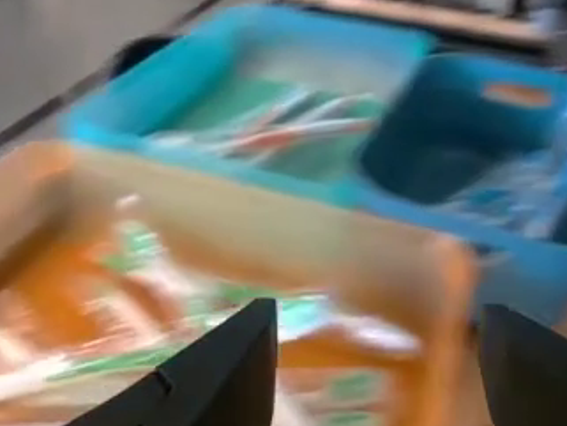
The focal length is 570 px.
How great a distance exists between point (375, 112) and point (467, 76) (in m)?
0.10

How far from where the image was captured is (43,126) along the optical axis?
7.354 ft

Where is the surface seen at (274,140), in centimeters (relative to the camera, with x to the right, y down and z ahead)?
(-0.6, -5.4, 43.9)

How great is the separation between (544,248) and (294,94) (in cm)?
31.3

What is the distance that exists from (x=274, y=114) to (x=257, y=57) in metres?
0.10

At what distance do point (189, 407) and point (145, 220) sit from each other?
283 millimetres

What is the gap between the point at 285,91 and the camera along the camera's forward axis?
1.752 ft

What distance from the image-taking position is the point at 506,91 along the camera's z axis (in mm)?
420

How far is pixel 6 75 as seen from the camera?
2594 millimetres

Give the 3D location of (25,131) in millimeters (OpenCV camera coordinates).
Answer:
(-952, -299, 2213)

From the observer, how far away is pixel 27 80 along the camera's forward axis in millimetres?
2551

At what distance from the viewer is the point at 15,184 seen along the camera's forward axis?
1.099 ft

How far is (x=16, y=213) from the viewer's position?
33.8 centimetres

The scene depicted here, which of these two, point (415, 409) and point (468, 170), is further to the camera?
point (468, 170)

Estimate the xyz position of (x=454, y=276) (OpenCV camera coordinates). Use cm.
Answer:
(8.3, 3.1, 27.1)

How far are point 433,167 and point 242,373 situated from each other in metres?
0.38

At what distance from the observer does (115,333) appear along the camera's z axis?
11.57 inches

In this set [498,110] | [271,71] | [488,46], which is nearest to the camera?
[498,110]

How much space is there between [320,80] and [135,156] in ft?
0.84

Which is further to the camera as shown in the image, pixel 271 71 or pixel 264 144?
pixel 271 71

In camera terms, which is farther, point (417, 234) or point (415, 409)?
point (417, 234)

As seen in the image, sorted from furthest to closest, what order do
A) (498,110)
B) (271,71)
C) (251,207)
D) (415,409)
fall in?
(271,71) → (498,110) → (251,207) → (415,409)

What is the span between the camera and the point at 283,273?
12.63 inches
